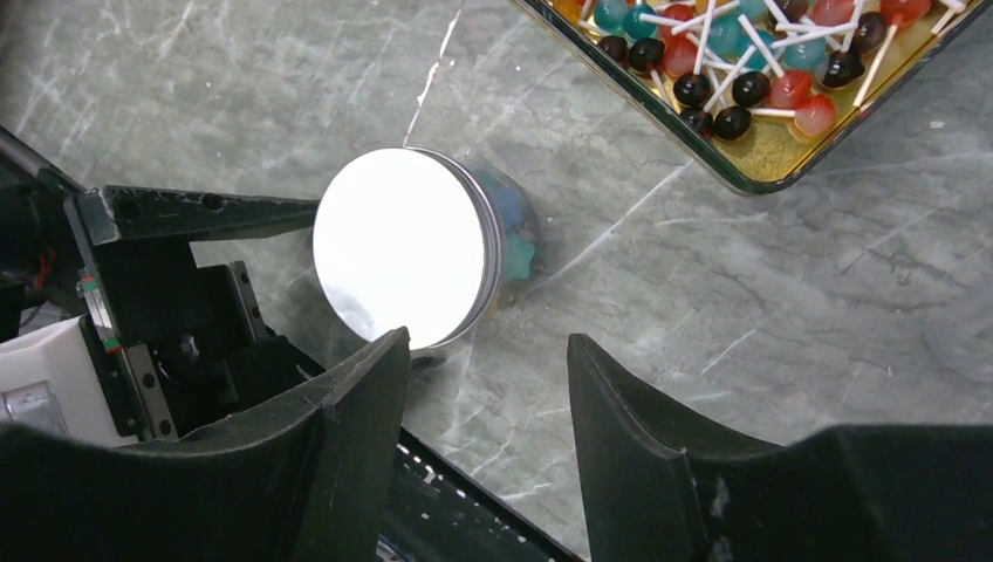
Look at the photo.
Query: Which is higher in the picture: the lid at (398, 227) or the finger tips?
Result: the lid at (398, 227)
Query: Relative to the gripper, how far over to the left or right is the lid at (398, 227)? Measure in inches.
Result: 1.5 in left
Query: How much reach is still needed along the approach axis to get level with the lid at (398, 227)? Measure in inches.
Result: 2.5 in
